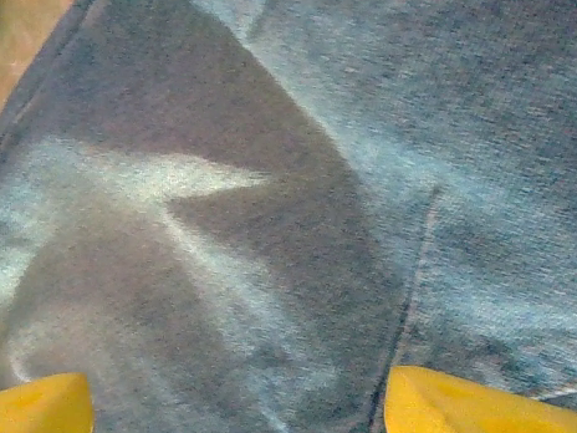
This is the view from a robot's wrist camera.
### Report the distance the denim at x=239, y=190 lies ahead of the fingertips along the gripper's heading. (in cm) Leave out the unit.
8.8

